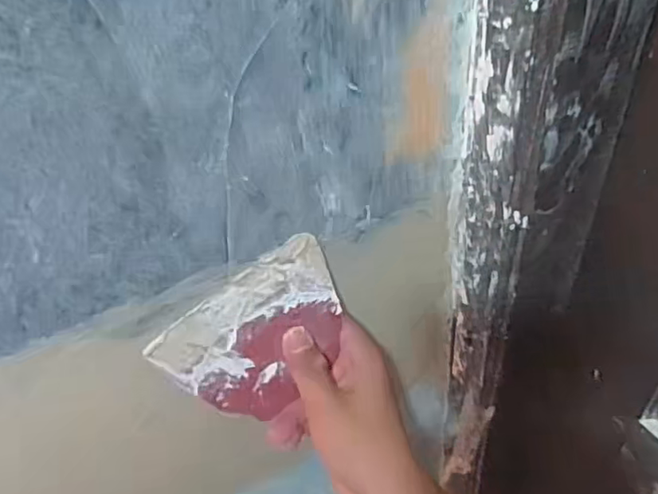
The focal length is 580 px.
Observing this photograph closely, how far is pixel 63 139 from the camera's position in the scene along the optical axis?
0.833 ft

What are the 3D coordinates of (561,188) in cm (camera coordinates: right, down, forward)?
(15.4, -3.9, 38.4)

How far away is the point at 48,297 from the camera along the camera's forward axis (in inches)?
11.67

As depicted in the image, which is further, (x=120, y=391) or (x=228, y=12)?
(x=120, y=391)

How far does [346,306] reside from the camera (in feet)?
1.407

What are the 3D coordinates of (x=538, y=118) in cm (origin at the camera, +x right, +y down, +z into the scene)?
(12.1, -7.4, 33.2)

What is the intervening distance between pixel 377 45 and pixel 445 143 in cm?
9.5

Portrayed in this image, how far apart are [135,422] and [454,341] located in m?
0.339

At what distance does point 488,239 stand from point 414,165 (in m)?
0.085

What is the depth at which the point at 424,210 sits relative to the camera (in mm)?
411

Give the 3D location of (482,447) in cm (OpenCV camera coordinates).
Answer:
(16.3, 21.3, 61.5)

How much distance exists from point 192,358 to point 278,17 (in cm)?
20.9

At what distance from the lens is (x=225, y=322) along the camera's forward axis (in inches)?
14.35

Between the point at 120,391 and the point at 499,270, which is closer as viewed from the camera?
the point at 499,270

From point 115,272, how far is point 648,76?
1.082ft

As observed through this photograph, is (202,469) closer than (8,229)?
No

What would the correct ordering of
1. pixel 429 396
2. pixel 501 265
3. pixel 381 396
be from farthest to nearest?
pixel 429 396
pixel 501 265
pixel 381 396

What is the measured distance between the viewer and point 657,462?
1.634 ft

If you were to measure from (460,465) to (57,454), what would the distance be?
1.457 ft

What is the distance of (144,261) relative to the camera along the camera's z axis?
1.037 feet

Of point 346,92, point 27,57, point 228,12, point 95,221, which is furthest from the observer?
point 346,92

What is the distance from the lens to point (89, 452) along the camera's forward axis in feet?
1.872

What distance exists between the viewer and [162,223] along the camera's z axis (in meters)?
0.307
